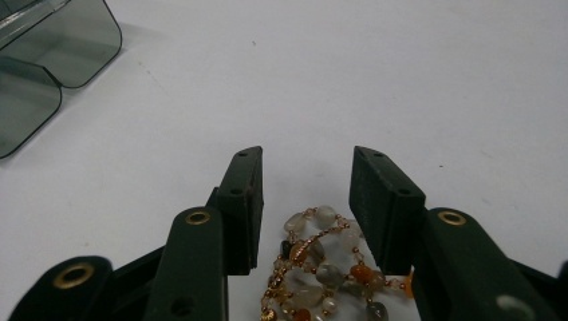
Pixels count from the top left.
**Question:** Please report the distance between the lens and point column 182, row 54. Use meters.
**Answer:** 0.206 m, roughly.

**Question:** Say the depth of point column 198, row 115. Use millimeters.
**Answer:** I'd say 172 mm.

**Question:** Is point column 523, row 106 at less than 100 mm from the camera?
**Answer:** No.

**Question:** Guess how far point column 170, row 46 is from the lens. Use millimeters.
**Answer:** Depth: 213 mm.

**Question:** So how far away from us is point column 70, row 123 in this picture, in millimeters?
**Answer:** It's about 177 mm away.

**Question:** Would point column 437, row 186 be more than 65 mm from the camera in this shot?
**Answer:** Yes.

